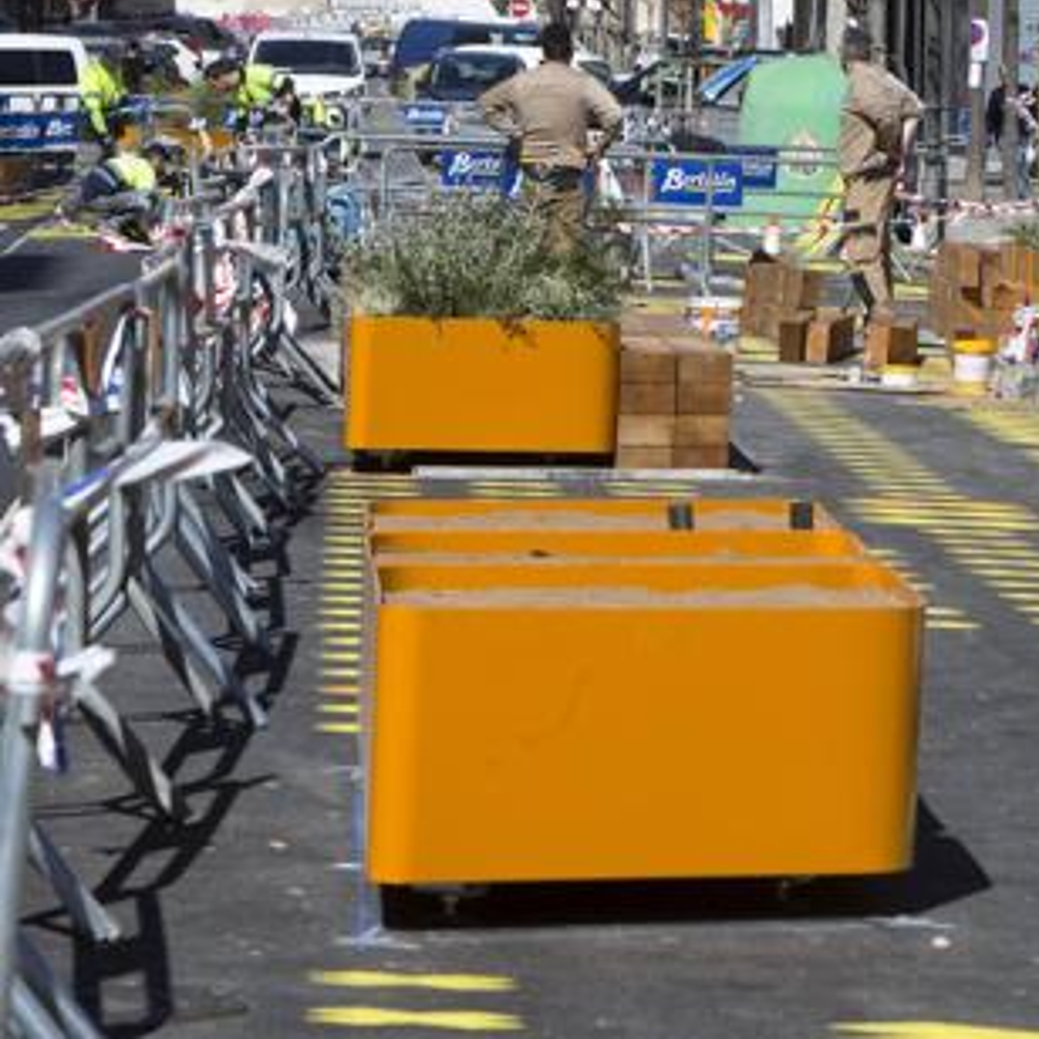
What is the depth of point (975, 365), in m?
24.641
